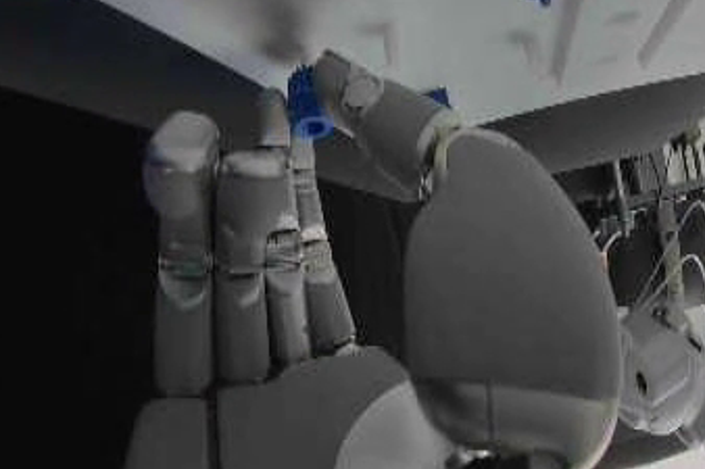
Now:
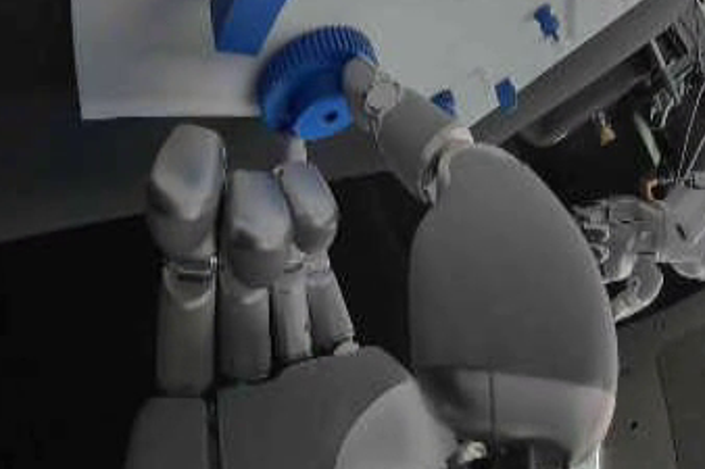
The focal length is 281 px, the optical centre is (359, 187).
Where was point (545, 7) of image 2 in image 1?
out of view
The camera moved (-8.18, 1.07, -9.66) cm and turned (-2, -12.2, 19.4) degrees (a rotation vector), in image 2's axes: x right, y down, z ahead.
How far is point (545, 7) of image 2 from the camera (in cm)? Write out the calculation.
Same point in image 1: out of view, so can't triangulate
Estimated depth ≈ 15.2 cm
